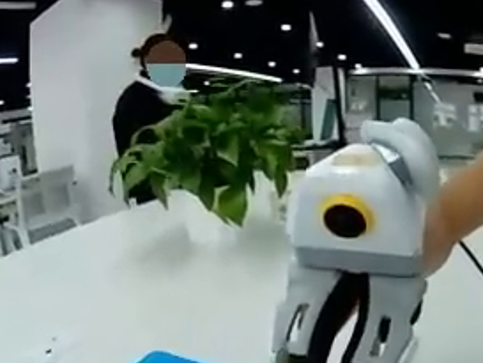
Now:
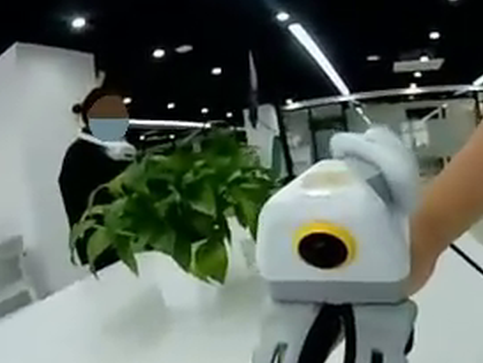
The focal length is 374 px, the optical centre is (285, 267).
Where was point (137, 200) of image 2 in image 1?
[174, 144]
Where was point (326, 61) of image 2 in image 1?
[396, 32]
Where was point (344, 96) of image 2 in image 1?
[413, 69]
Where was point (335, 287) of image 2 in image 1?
moved
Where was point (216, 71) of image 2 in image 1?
[286, 28]
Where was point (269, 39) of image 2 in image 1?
[341, 3]
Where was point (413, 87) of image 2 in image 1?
[482, 71]
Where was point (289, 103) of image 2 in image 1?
[358, 68]
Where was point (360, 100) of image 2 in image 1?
[429, 75]
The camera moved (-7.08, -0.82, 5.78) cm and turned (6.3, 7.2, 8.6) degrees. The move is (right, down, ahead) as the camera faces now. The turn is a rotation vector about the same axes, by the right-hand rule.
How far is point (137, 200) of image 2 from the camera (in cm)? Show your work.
In image 1: (174, 144)
Lens distortion: too large to triangulate
Depth by eye ≈ 59.3 cm
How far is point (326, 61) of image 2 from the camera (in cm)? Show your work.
In image 1: (396, 32)
Lens distortion: too large to triangulate
Depth by eye ≈ 478.2 cm
